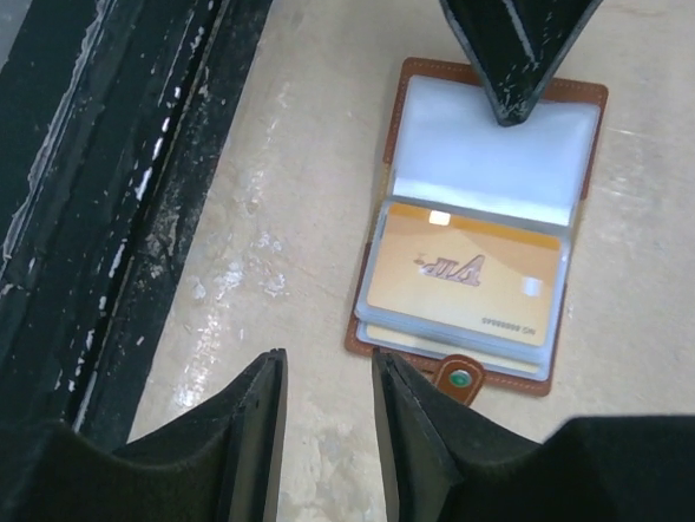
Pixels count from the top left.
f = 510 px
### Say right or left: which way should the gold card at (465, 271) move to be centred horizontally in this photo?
Left

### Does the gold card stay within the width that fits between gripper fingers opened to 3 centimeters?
No

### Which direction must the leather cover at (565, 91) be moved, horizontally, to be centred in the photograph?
Left

